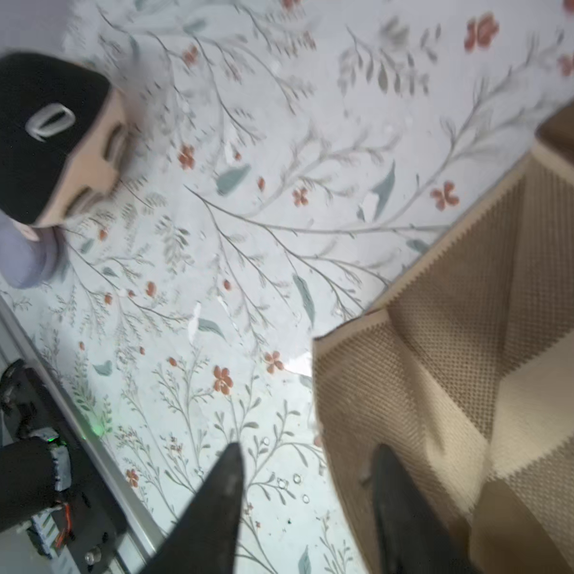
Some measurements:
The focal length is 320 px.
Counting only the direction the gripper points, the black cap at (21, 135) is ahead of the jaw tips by 16 cm.
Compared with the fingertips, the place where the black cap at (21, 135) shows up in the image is higher.
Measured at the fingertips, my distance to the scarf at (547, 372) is 12 cm.
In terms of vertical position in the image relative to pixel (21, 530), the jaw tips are further up.
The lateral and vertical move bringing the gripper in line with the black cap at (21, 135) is 19 cm left and 7 cm up.
